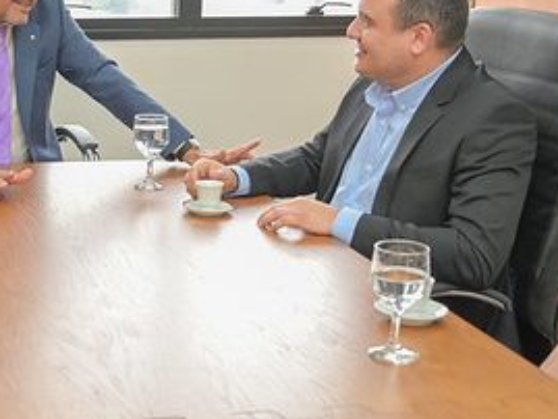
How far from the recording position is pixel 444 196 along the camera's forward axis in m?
2.39

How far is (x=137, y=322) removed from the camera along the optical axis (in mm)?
1751

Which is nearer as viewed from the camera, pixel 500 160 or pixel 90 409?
pixel 90 409

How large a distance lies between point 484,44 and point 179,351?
1.23m

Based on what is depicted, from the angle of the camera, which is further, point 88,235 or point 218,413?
point 88,235

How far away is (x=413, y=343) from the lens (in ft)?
5.68

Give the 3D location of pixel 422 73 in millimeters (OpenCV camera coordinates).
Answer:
(277, -266, 2465)

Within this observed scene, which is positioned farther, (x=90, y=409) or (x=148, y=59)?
(x=148, y=59)

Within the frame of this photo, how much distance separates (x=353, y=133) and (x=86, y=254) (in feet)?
2.65

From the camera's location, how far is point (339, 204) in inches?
103

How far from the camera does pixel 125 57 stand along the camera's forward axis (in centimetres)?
420

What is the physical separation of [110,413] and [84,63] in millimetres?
2091

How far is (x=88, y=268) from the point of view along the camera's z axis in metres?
2.02

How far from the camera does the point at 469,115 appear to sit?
2.35 m

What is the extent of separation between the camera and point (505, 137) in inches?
91.4

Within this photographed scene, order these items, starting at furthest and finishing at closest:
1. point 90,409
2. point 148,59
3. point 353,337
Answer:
point 148,59 > point 353,337 > point 90,409

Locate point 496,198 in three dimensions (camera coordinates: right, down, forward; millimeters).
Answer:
(390, -21, 2294)

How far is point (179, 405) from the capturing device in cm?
146

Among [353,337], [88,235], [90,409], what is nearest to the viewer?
[90,409]

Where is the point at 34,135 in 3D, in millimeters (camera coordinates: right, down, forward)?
(-676, -203, 3382)

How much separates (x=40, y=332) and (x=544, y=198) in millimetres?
1099

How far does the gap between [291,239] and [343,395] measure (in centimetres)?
76

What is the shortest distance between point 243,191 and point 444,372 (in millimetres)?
1061
